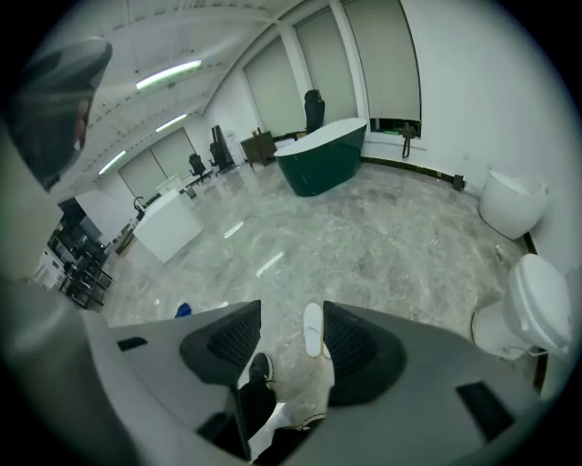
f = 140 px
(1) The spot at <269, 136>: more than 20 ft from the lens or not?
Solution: No.
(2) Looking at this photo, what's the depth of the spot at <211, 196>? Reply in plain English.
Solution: The distance between the camera and the spot at <211, 196> comes out to 9.0 ft.
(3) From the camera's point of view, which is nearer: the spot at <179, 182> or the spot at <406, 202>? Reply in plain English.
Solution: Depth-wise, of the spot at <179, 182> and the spot at <406, 202>, the nearer is the spot at <406, 202>.
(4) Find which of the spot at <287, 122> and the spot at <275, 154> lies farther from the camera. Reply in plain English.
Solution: Measured from the camera, the farther of the spot at <287, 122> and the spot at <275, 154> is the spot at <287, 122>.
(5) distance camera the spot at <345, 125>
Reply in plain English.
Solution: Relative to the camera, the spot at <345, 125> sits at a depth of 4.7 ft.
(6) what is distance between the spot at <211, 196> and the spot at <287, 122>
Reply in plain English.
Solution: The 3D distance between the spot at <211, 196> and the spot at <287, 122> comes to 7.7 ft.
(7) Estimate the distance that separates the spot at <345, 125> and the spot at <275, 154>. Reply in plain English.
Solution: distance from the spot at <345, 125> to the spot at <275, 154> is roughly 3.5 ft
